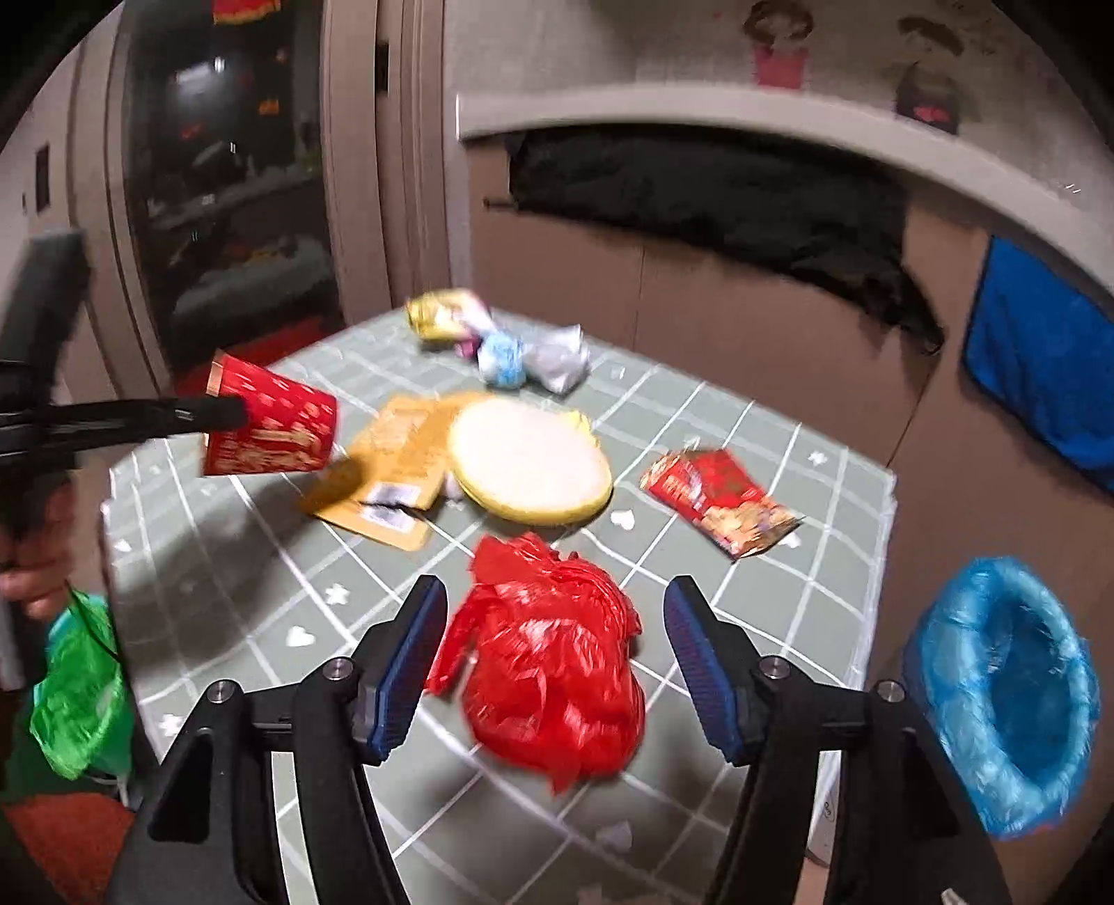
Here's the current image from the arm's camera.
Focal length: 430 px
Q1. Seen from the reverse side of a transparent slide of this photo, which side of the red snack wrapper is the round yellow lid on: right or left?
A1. Right

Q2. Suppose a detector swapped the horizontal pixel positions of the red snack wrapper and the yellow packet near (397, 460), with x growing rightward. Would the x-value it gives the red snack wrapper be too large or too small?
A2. Too small

